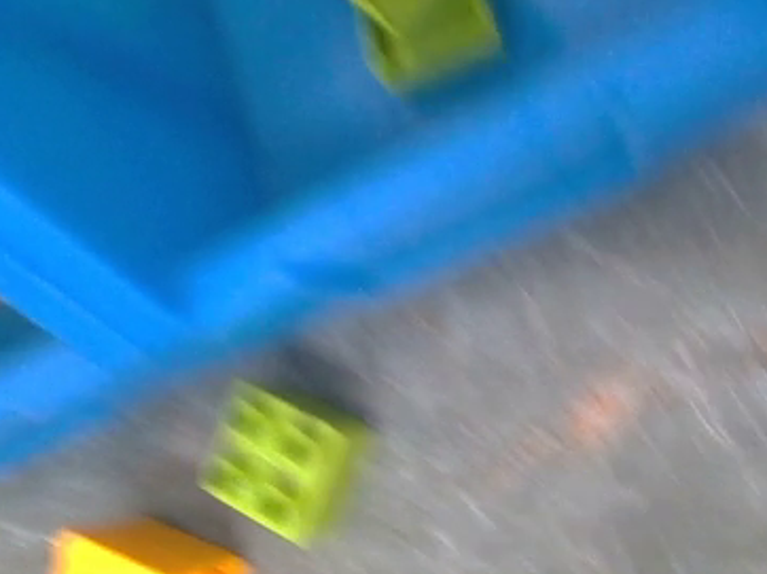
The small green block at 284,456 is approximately 3.6 cm in width.
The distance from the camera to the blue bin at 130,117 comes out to 19.0 cm.
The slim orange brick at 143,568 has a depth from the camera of 21.3 cm.
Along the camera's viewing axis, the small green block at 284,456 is 21.0 cm out.
